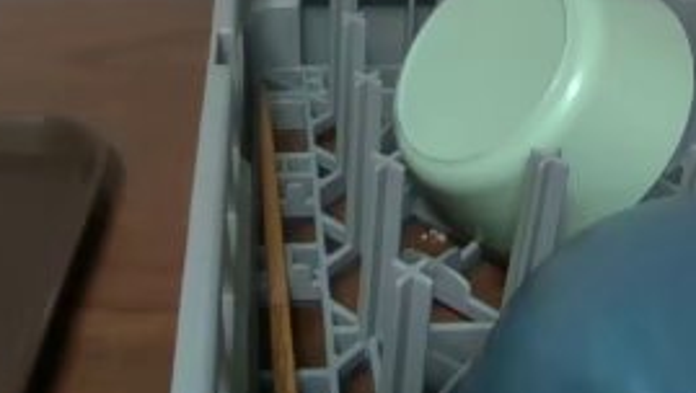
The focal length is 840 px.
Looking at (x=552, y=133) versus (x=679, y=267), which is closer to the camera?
(x=679, y=267)

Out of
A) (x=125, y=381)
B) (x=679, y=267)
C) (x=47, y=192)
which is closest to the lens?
(x=679, y=267)

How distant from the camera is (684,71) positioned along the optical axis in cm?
30.0

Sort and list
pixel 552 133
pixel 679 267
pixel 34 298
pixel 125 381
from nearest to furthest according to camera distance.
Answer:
1. pixel 679 267
2. pixel 552 133
3. pixel 125 381
4. pixel 34 298

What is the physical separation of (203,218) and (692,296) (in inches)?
4.84

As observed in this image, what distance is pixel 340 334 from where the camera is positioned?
0.31 metres

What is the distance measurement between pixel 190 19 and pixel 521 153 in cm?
33.7

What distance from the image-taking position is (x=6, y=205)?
0.39 m

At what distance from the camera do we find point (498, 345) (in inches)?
8.65

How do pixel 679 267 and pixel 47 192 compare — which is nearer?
pixel 679 267

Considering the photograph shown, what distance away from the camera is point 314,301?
0.33 meters

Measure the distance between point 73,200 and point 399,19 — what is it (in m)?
0.20

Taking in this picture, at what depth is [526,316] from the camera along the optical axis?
21.5cm

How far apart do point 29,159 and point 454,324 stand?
237 millimetres

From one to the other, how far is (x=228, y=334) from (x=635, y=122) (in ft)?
0.52

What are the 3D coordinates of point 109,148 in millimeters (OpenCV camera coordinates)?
(-123, -25, 424)

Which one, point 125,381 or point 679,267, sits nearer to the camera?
point 679,267

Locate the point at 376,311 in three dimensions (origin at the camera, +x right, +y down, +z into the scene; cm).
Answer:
(0.9, 4.1, 30.9)

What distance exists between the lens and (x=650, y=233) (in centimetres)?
22.1

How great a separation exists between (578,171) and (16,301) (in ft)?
0.74

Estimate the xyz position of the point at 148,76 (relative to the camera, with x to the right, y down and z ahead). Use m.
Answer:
(-0.122, -0.073, 0.499)

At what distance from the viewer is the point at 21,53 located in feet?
1.71

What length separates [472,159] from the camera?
308 mm
